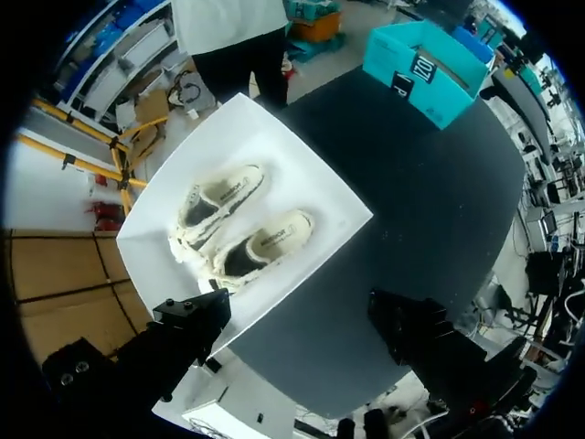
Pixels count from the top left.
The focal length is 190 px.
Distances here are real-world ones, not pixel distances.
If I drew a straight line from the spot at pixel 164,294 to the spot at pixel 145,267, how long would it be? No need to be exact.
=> Approximately 71 mm.
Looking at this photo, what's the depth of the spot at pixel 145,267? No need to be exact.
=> Approximately 303 mm.
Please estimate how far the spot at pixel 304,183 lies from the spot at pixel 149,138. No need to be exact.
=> Approximately 1691 mm.
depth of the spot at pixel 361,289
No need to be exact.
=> Approximately 355 mm.
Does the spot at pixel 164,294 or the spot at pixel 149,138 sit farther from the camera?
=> The spot at pixel 149,138.
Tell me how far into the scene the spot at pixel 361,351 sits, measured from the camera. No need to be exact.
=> Approximately 342 mm.
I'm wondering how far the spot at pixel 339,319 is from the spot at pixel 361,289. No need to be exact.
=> Approximately 76 mm.
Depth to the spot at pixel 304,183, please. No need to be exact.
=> Approximately 378 mm.
